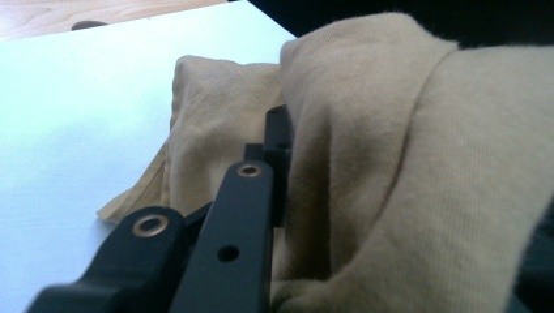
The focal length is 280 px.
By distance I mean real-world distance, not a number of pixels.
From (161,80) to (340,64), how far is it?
24.9 cm

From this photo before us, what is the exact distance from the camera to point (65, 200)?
0.181 metres

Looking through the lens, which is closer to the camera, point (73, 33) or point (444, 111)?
point (444, 111)

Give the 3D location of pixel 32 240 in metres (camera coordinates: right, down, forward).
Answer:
(-0.140, 0.048, 0.161)

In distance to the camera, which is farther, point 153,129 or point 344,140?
point 153,129

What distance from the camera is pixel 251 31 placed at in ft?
1.364

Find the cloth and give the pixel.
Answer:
(405, 168)

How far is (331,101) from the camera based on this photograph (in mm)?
69

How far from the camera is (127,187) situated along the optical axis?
202 mm

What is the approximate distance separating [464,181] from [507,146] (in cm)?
1.1

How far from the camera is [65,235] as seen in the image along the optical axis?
0.169 m

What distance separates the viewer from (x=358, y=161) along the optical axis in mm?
63

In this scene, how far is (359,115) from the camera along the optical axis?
63 mm

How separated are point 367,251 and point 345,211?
13mm

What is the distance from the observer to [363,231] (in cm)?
6.0

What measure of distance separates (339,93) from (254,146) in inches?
1.63

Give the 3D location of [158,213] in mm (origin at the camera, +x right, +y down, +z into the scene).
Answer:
(-28, 13, 66)

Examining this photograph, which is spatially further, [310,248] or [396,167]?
[310,248]
